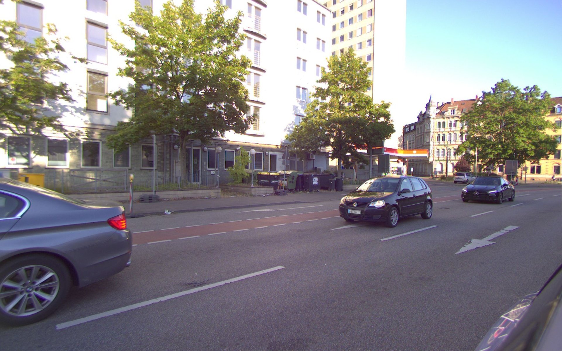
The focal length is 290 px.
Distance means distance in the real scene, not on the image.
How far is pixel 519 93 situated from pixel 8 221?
5848 centimetres

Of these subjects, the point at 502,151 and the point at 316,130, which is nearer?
the point at 316,130

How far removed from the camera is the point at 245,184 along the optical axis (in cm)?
1860

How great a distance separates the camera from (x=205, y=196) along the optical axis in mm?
15523

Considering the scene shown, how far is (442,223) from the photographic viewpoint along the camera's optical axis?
8.63m

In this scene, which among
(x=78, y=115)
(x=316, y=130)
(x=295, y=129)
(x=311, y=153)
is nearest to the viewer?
(x=78, y=115)

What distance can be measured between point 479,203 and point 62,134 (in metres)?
22.3

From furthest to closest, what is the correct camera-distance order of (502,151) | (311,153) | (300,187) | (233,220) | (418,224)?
(502,151), (311,153), (300,187), (233,220), (418,224)

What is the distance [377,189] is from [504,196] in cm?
1123

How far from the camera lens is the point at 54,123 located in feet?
51.7

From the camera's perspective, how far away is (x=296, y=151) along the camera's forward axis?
23.9 m

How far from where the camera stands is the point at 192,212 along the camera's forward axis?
11.6 m

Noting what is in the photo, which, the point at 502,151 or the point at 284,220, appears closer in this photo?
the point at 284,220

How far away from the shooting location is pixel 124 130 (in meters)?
14.4

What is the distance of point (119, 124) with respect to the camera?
52.6 feet

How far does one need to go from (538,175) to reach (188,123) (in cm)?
8689

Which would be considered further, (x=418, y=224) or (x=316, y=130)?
(x=316, y=130)

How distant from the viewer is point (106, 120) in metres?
17.5

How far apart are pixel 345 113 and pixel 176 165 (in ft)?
41.5

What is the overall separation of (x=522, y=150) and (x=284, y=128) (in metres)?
43.7

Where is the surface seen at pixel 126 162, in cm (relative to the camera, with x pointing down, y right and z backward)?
(-59, -951, -1835)

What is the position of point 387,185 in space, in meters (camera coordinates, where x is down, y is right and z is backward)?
(0.45, 3.82, -10.05)

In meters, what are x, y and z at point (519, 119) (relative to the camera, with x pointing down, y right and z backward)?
(-7.60, 36.10, -43.26)
